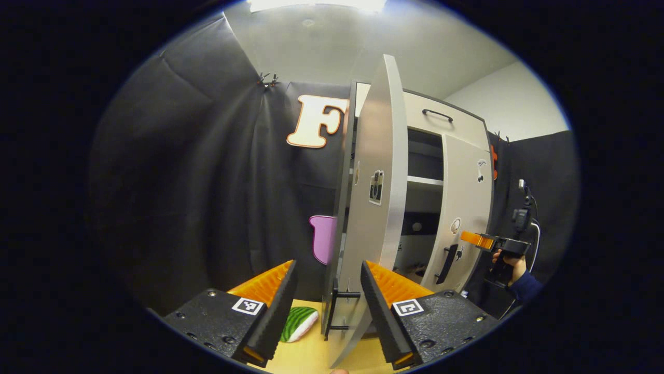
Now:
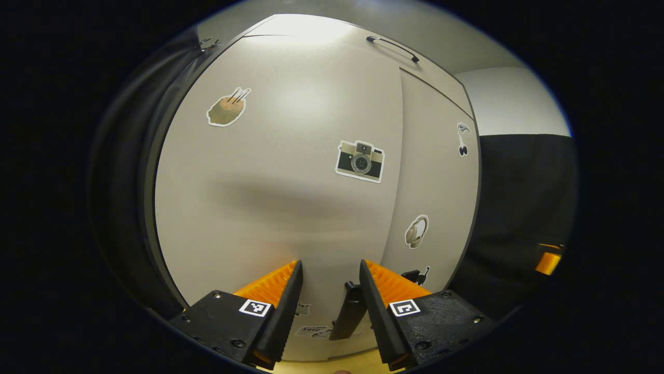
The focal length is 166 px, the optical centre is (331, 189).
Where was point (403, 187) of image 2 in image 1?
[440, 205]
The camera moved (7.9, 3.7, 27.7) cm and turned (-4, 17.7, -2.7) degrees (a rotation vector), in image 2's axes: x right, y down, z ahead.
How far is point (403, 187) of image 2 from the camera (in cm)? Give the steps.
Match in image 1: (440, 205)
Lens distortion: too large to triangulate
Estimated depth ≈ 20.1 cm
